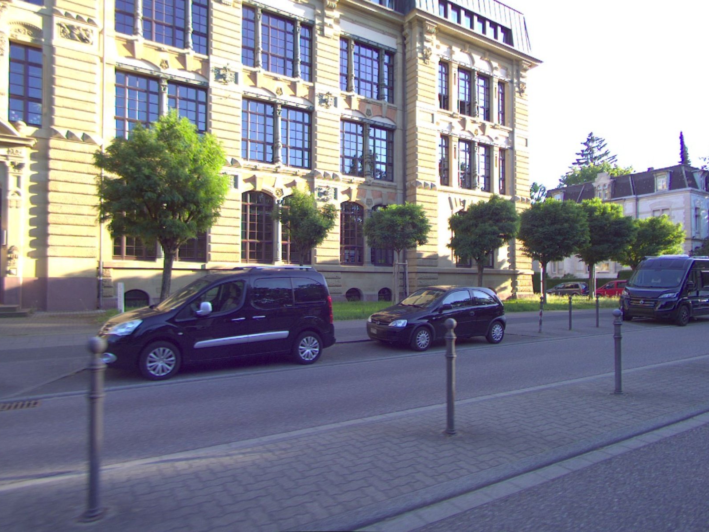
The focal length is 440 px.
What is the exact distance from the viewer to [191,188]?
12.8 m

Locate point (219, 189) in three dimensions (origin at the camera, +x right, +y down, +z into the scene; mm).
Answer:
(-4554, -2453, 14429)

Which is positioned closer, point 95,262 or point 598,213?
point 95,262

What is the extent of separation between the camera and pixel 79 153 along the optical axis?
55.3 feet

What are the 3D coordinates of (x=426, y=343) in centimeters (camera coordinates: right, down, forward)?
(171, 178, 1050)

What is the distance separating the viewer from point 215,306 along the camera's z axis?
7.45m

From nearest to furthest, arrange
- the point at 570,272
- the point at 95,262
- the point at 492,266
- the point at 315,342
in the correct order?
the point at 315,342 → the point at 95,262 → the point at 492,266 → the point at 570,272

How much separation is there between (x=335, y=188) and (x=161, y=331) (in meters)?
17.8

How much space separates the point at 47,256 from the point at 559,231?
78.8 feet

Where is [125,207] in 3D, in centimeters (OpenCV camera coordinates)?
(-712, -173, 1317)

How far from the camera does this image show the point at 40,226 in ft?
53.1

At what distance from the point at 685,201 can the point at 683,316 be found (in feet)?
117

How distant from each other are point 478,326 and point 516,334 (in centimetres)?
169

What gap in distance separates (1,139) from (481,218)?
20593 mm

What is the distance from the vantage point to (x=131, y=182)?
12080mm

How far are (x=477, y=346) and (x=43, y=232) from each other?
16309 millimetres

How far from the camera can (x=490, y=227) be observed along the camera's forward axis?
21126 mm

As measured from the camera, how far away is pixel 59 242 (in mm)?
16384

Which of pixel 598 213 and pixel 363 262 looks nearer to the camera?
pixel 363 262

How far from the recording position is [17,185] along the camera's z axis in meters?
15.8

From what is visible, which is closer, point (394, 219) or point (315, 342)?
point (315, 342)

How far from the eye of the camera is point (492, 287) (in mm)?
29649

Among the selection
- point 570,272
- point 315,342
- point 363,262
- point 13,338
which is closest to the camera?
point 315,342
